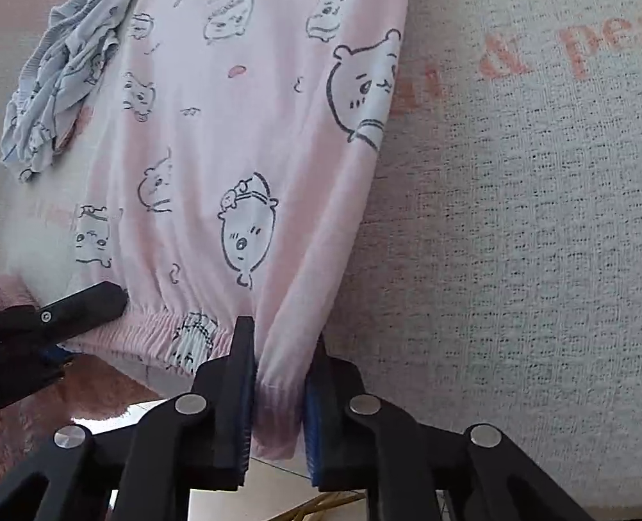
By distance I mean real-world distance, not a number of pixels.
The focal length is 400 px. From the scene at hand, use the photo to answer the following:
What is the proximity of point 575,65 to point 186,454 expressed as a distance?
15.8 centimetres

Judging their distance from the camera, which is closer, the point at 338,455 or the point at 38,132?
the point at 338,455

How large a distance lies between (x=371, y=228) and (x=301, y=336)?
1.95 inches

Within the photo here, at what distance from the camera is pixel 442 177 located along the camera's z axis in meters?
0.126

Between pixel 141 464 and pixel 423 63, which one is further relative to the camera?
pixel 423 63

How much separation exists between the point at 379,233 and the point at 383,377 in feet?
0.162

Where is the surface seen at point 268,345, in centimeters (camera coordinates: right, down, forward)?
(-1.5, 2.5, 11.4)

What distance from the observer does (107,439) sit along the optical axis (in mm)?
71

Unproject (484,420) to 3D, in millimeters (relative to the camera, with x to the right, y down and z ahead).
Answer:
(52, 50, 108)

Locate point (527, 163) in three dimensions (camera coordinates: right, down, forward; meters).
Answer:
(0.067, -0.029, 0.111)

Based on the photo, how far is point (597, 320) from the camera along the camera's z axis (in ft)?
0.307

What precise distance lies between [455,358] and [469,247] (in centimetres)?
3.5

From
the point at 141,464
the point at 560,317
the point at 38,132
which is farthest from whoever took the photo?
the point at 38,132

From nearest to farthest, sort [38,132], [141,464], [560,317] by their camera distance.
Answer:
[141,464], [560,317], [38,132]

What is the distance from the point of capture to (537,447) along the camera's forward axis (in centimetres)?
9.8

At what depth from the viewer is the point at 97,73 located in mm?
291

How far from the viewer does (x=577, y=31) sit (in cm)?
10.0

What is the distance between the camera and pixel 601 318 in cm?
9.3

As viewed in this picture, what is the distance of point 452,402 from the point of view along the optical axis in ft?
0.376

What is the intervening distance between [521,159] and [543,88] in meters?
0.028

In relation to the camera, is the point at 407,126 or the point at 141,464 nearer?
the point at 141,464

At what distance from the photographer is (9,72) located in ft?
1.241

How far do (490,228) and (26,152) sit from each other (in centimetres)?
38.6
